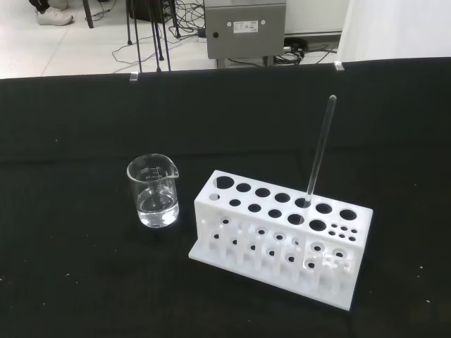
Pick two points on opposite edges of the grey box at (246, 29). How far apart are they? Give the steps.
Actual span: about 44.5 cm
Edge pixels: (206, 29), (284, 29)
Span in the image = 284 - 206 = 78 px
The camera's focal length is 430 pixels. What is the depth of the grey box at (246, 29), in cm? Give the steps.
Distance = focal length * actual span / span in the image = 430 * 44.5 / 78 = 245.3 cm
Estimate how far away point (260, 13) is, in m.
2.418
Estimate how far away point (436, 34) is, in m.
1.347
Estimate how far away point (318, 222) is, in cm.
56.3
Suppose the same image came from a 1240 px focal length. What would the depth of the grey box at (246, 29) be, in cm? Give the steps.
Distance = focal length * actual span / span in the image = 1240 * 44.5 / 78 = 707.4 cm
